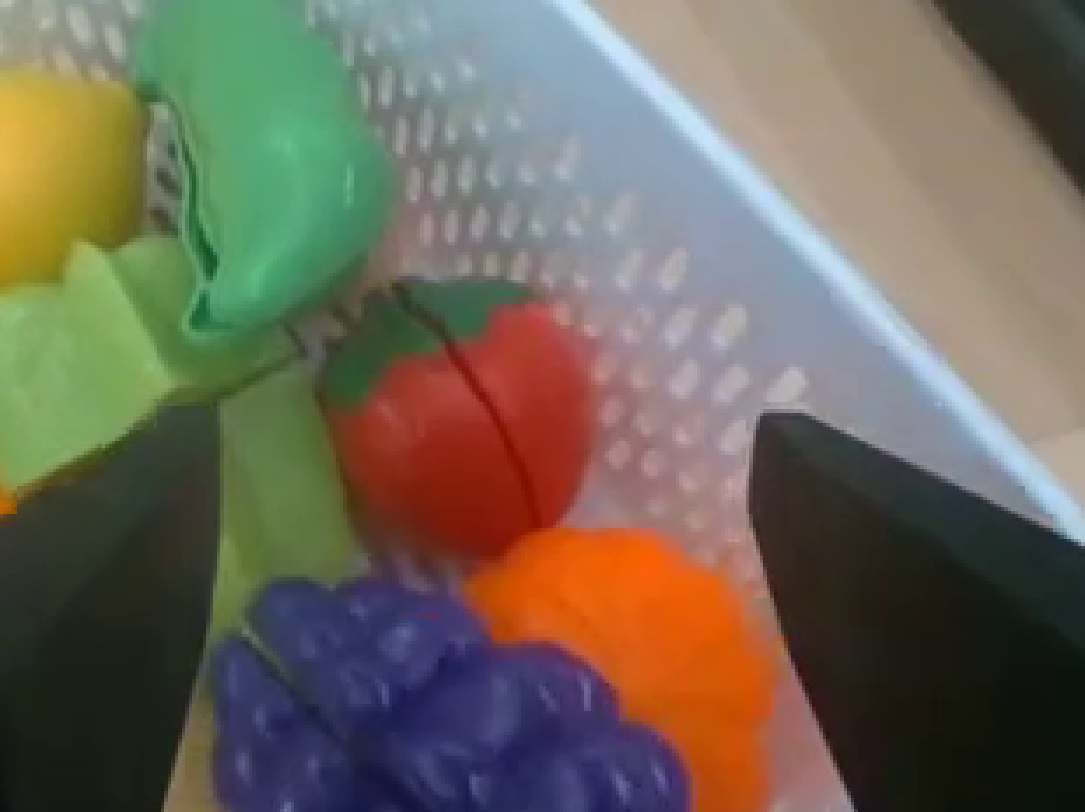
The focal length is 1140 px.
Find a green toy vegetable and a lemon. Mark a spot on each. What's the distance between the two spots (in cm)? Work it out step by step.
Green toy vegetable: pixel (285, 159), depth ≈ 16.4 cm
Lemon: pixel (5, 183), depth ≈ 18.3 cm
Difference in the image plane ≈ 4.7 cm
Depth difference = 18.3 - 16.4 = 1.9 cm
Total distance = √(difference in the image plane² + depth difference²) = √(4.7² + 1.9²) = 5.1 cm
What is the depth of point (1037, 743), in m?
0.070
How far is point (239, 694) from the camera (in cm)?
14.0
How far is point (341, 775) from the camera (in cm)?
12.9
